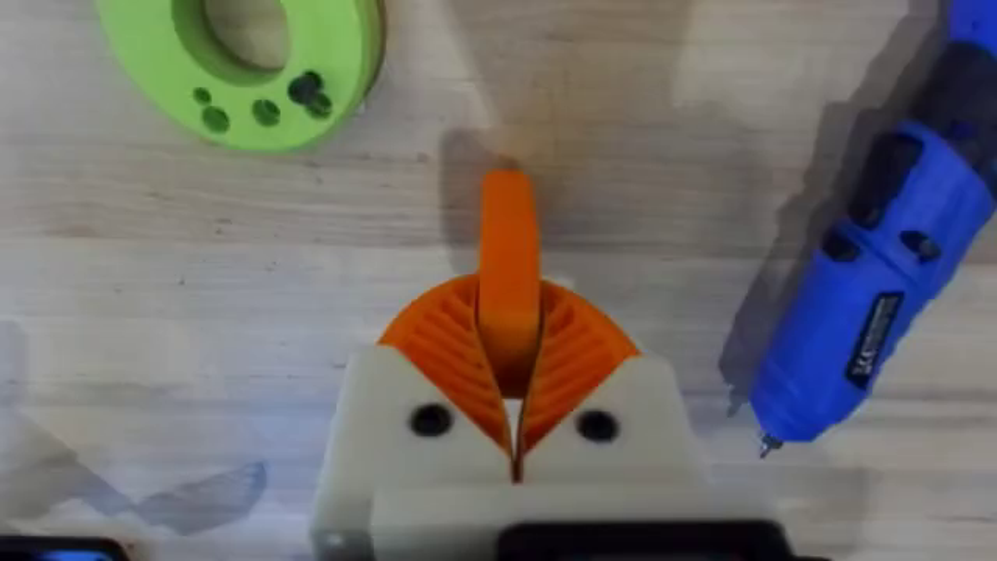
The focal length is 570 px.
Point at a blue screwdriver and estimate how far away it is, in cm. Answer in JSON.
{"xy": [894, 246], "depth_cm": 21.1}
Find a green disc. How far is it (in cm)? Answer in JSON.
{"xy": [251, 108], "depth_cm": 19.9}
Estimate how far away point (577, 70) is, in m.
0.211
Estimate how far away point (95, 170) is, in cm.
23.5
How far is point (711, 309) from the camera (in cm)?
27.6
